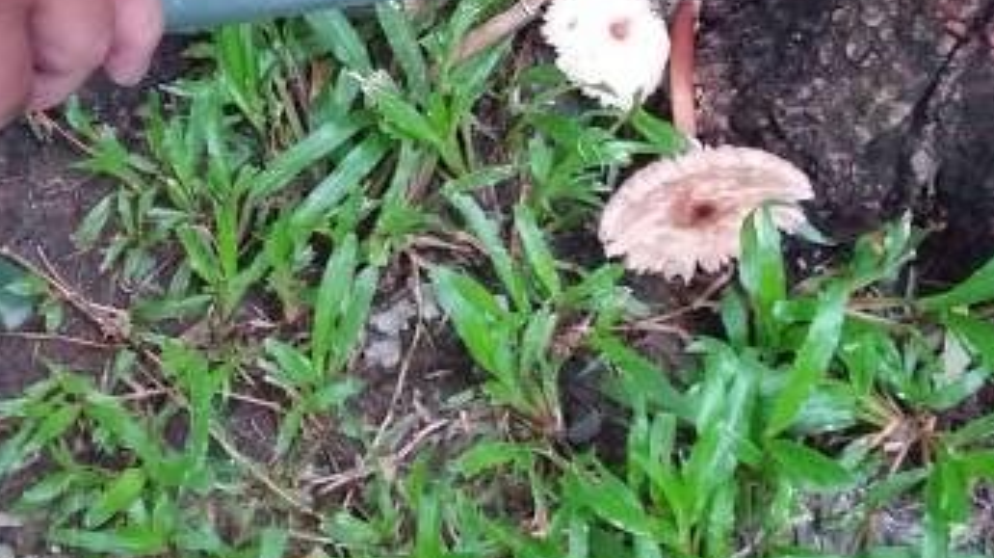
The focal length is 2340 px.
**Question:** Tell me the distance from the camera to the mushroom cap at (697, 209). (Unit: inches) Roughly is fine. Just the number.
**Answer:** 32

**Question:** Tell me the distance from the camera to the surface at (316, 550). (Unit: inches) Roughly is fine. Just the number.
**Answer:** 32

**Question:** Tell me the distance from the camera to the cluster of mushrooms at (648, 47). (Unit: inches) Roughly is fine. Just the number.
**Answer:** 33

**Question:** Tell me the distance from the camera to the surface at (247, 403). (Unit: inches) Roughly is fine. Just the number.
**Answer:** 33

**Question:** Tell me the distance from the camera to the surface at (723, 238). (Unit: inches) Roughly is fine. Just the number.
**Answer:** 32

